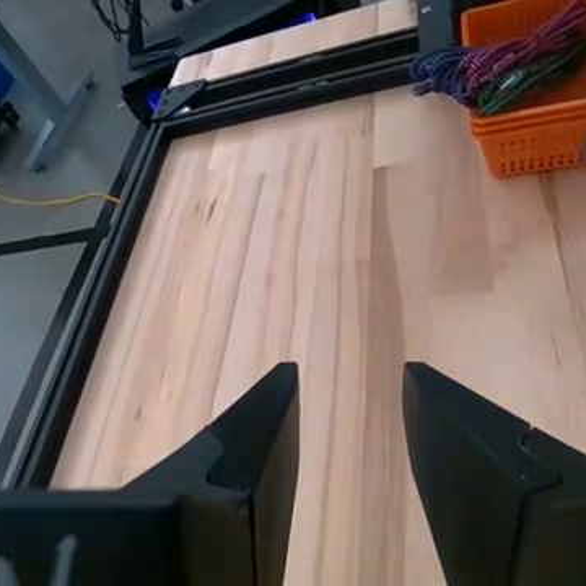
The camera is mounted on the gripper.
camera image wise should i go up or down to be aiming at the orange perforated plastic basket at column 533, row 139 up
What depth does the camera see the orange perforated plastic basket at column 533, row 139 at? 384 mm
What lateral correction lines the TCP up with the orange perforated plastic basket at column 533, row 139? 154 mm to the right
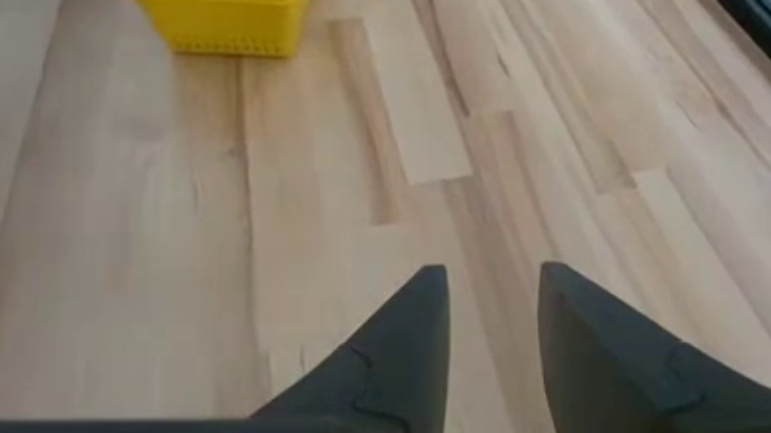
camera image wise should i go up or down to be aiming at the yellow bin at column 222, row 12 up
What depth does the camera see the yellow bin at column 222, row 12 at? 412 mm
What lateral correction lines the TCP up with the yellow bin at column 222, row 12? 155 mm to the left
